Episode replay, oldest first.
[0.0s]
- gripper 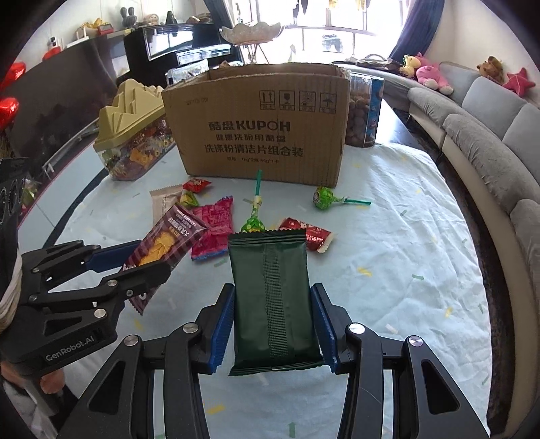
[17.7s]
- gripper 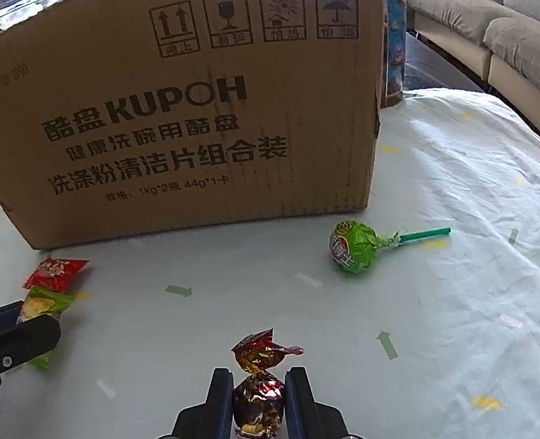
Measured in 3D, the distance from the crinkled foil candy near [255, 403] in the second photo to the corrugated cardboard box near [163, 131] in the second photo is 0.125 metres.
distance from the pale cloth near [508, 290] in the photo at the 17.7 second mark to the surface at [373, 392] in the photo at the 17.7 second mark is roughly 0.099 metres
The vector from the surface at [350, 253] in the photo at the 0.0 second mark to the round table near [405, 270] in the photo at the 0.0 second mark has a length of 0.064 metres.
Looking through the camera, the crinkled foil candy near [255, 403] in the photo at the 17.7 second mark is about 0.094 metres away.
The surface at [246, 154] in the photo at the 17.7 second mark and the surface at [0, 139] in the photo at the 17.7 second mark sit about 0.135 metres from each other.
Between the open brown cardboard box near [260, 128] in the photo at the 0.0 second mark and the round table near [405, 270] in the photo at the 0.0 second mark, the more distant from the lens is the open brown cardboard box.
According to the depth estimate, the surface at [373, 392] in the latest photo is 0.129 metres from the camera.
